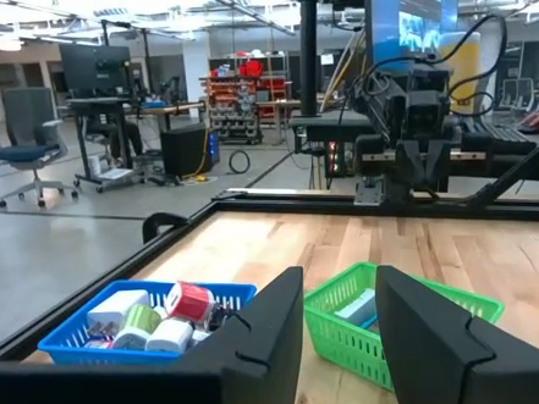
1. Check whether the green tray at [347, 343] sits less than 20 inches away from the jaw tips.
Yes
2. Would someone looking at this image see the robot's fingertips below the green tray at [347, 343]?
No
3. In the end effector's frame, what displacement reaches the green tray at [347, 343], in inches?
Right: 0.9 inches, then down: 6.4 inches, then forward: 6.9 inches
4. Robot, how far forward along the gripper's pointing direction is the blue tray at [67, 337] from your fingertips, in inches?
7.0 inches
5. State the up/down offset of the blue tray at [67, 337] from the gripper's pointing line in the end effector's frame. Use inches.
Down: 6.2 inches
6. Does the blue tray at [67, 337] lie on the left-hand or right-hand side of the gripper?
Left
